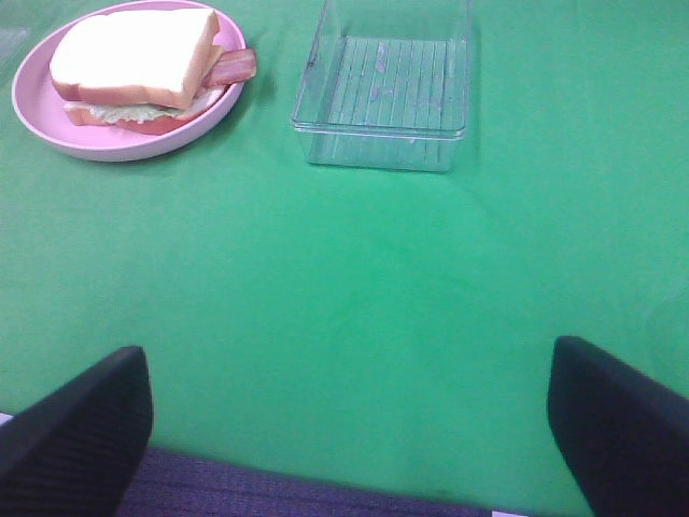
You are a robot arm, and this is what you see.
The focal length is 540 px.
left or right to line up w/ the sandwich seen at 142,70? Confirmed: left.
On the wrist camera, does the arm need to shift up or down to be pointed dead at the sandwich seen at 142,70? Up, in its own frame.
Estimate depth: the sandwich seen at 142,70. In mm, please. Roughly 433 mm from the viewpoint.
